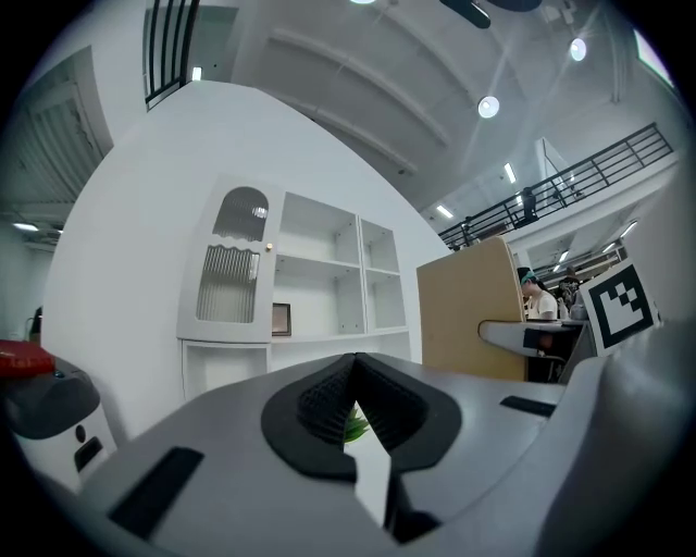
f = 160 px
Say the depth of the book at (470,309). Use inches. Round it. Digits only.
8
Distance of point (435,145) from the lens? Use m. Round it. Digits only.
2.85
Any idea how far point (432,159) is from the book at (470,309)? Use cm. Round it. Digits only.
452
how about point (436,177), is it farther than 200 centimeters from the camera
Yes.
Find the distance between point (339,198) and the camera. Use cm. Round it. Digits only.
120
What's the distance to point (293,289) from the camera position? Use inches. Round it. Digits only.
32
